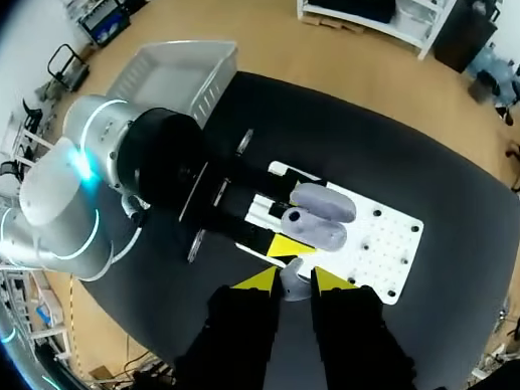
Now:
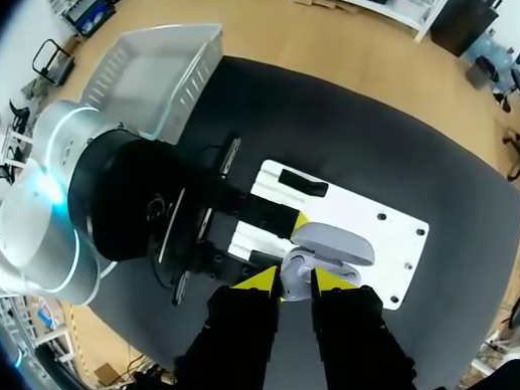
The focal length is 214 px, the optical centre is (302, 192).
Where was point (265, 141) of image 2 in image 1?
[273, 143]
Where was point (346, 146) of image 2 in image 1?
[345, 150]
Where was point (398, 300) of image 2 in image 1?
[395, 294]
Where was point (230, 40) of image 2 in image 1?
[243, 57]
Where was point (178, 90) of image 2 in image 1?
[198, 98]
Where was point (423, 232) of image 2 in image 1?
[418, 229]
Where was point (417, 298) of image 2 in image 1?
[415, 294]
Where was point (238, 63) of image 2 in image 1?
[251, 78]
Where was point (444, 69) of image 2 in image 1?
[446, 85]
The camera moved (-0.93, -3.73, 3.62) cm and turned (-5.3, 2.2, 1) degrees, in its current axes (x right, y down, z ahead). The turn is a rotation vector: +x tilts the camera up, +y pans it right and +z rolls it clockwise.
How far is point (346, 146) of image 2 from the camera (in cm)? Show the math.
Match in image 1: (345, 150)
Lens distortion: small
With the camera's turn undone = (345, 150) rotated by (5.3, -2.2, -1) degrees = (336, 129)
Disparity in y = 129 - 146 = -17 px
Pixels from centre = 129 - 192 = -63 px
Depth = (focal length · move down - pixels from centre · move ahead) / disparity = (214 · (-3.73) - (-63) · 3.62) / (-17) = (-798.22 - (-228.06)) / (-17) = -570.16 / (-17) = 33.5 cm
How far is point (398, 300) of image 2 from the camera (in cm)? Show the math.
Match in image 1: (395, 294)
Lens distortion: too large to triangulate
Depth ≈ 30.0 cm
